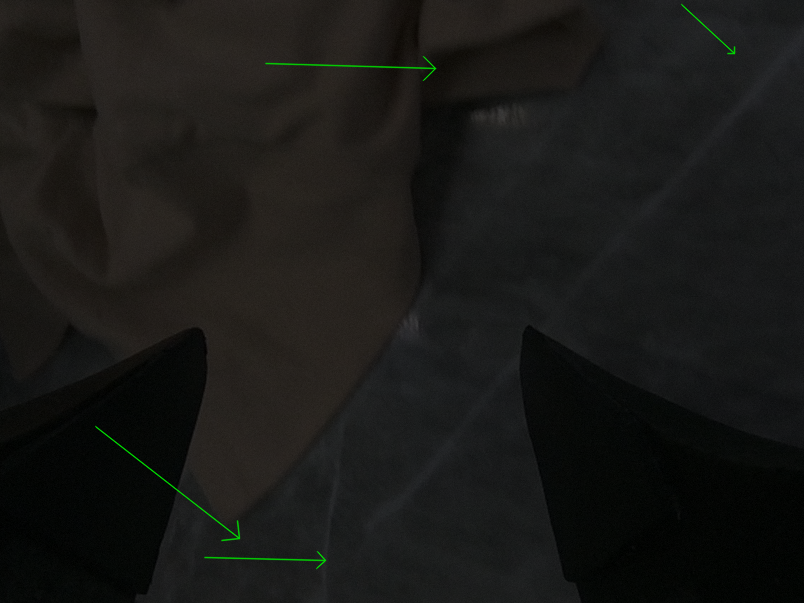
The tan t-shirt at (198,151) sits 3.7 inches from the gripper's fingertips.
